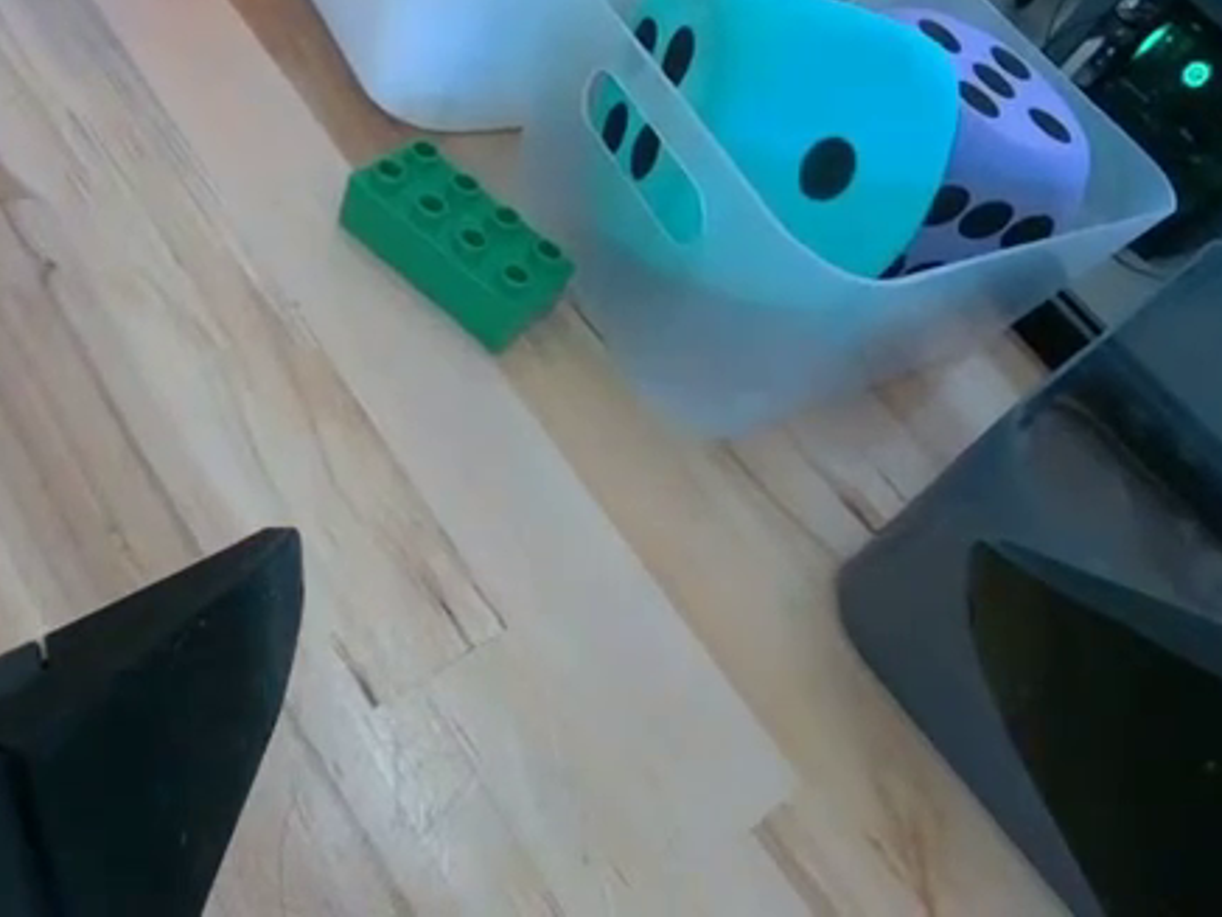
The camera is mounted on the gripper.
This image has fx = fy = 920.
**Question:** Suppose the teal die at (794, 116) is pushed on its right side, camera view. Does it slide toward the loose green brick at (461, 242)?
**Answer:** Yes.

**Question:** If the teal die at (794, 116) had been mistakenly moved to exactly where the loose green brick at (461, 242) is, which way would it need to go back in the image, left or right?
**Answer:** Right.

